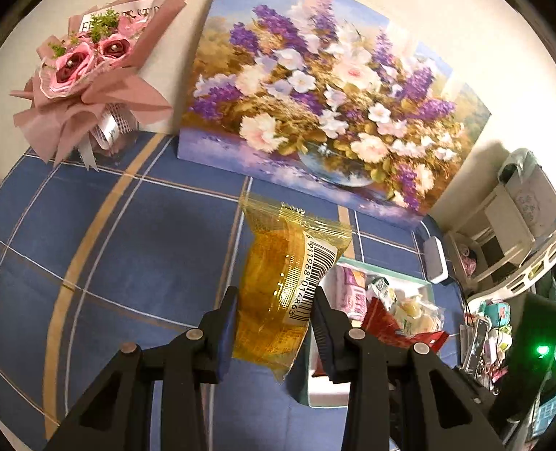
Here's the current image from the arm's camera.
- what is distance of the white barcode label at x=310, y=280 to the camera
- around 10.1 centimeters
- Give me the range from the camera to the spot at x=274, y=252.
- around 10.4 centimeters
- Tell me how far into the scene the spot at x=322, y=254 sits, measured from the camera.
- around 11.0 centimeters
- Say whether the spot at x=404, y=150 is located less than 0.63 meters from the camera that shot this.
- yep
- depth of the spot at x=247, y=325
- around 9.6 centimeters
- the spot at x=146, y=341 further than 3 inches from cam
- yep
